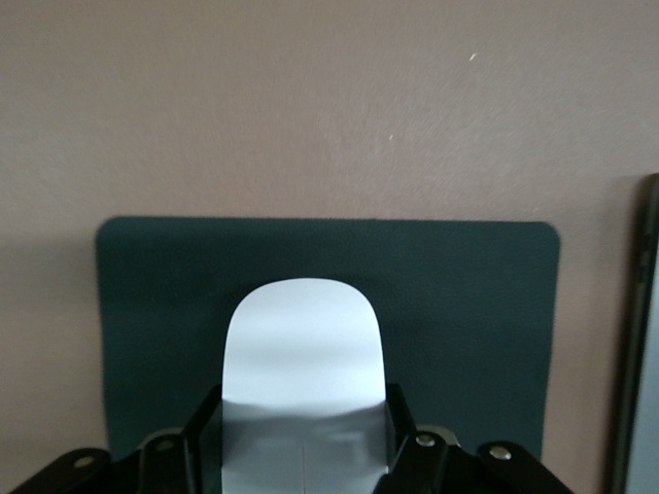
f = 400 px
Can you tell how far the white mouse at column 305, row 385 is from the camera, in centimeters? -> About 14.3 centimeters
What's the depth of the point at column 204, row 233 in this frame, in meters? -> About 0.169 meters
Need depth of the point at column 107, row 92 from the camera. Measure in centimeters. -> About 15.8 centimeters
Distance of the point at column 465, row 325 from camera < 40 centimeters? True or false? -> True
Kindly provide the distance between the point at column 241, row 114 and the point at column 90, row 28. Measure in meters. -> About 0.066 meters
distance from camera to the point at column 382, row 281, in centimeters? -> About 17.9 centimeters
